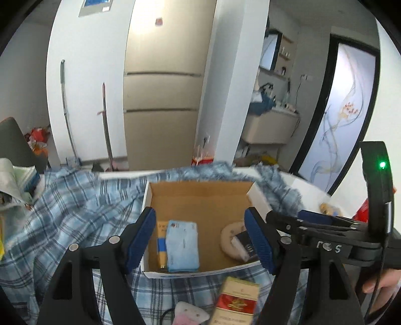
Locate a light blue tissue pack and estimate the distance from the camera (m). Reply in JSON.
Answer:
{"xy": [182, 245], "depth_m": 0.195}

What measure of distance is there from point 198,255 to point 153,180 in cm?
21.7

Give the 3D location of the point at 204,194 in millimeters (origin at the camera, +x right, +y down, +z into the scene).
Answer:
(7, 59, 342)

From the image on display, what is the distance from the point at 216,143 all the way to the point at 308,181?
4.633 ft

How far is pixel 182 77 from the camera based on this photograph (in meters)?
0.86

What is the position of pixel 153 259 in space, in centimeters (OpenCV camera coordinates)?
(-7.6, 14.6, 20.8)

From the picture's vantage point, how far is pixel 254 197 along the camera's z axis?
34.1 centimetres

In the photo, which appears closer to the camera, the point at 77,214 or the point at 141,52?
the point at 77,214

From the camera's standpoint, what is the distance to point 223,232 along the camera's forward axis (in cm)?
25.9

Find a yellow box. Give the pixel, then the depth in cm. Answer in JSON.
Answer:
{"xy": [162, 245], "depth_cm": 21.3}

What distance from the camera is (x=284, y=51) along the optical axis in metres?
1.33

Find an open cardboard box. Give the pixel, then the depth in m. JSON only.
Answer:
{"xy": [201, 200], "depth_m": 0.334}

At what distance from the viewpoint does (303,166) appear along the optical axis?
5.771 ft

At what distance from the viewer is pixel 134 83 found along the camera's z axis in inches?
30.66

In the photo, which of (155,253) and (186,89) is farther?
(186,89)

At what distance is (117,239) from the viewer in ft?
0.23

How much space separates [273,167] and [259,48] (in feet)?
3.70

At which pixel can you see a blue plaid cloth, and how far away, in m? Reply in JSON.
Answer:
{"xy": [74, 207], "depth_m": 0.230}

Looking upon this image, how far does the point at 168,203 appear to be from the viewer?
1.024 ft

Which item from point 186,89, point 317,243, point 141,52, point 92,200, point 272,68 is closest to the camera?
point 317,243

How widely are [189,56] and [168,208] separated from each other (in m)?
0.93
